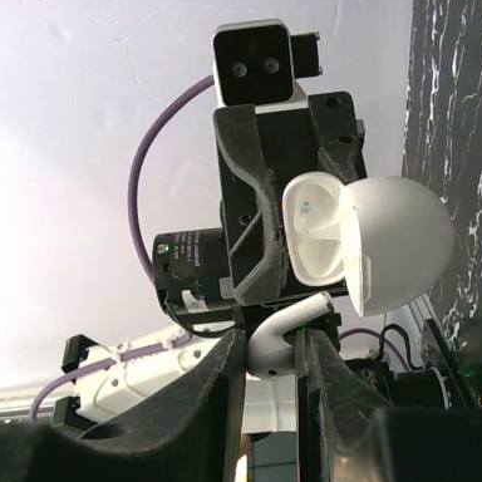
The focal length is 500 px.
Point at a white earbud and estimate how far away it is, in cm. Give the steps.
Position in the image: (289, 319)
Opposite edges: (257, 376), (310, 296)
Apparent span = sqrt((310 - 257)^2 + (376 - 296)^2) = 96 px
Physical span ≈ 2.8 cm
Distance = focal length * physical span / apparent span = 500 * 2.8 / 96 = 14.6 cm
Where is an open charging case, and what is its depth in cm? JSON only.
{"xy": [372, 241], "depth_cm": 13.7}
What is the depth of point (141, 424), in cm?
7.4
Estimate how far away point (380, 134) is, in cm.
68.6
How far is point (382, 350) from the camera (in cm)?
61.2
